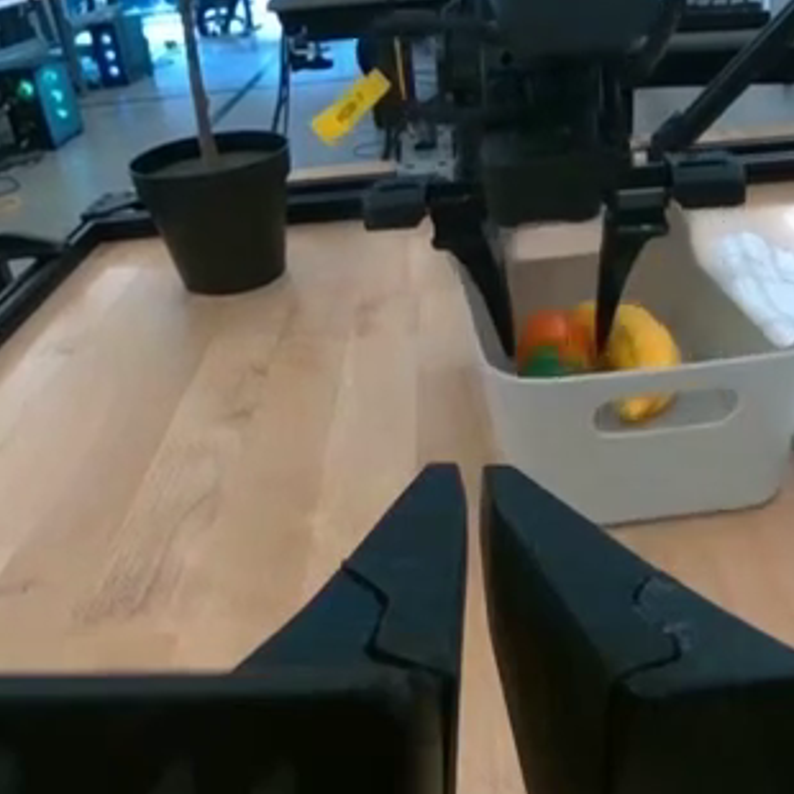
Which one's nearer, the banana or the black round pot?
The banana.
need width of the black round pot
I need it in inches. Don't use digits.
Four inches.
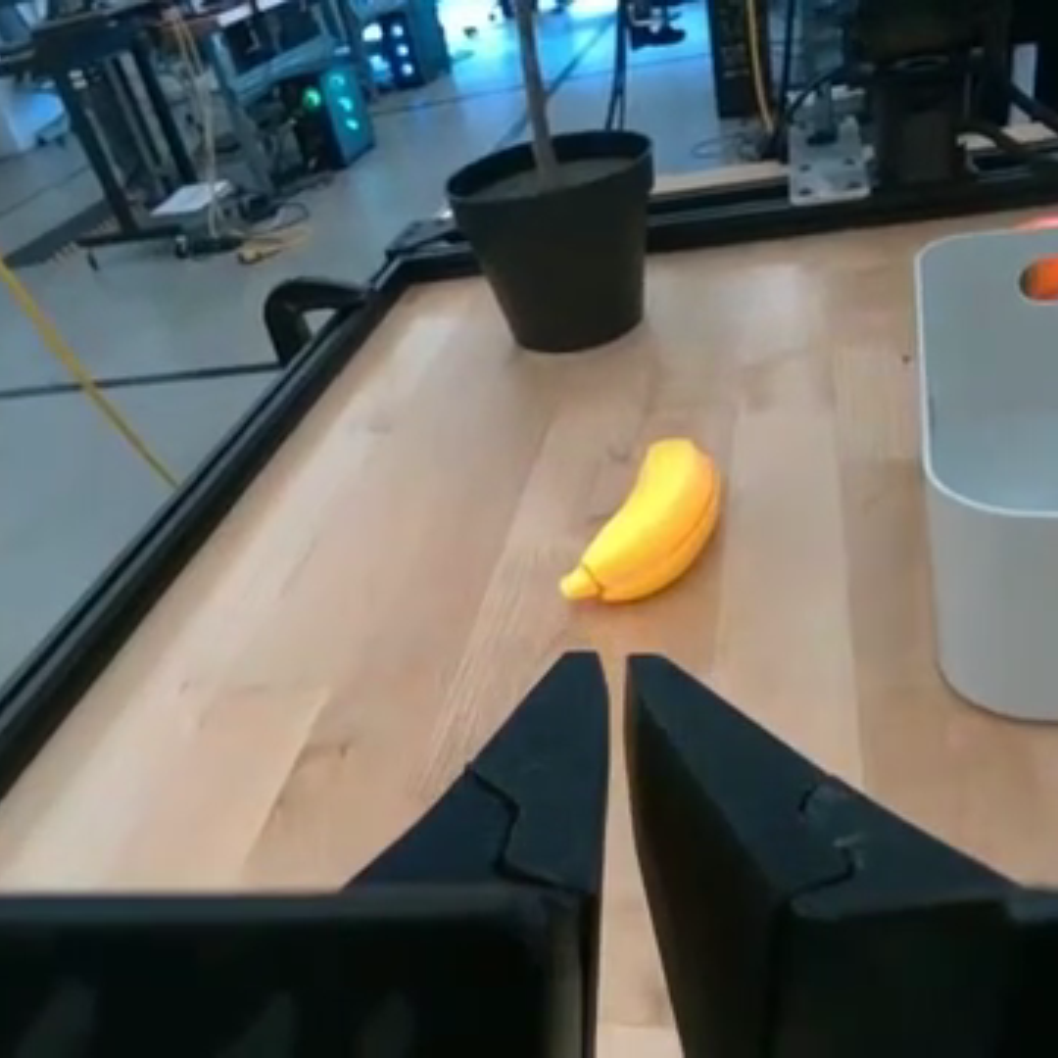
need width of the black pot
I need it in inches. Don't use digits.
Four inches.
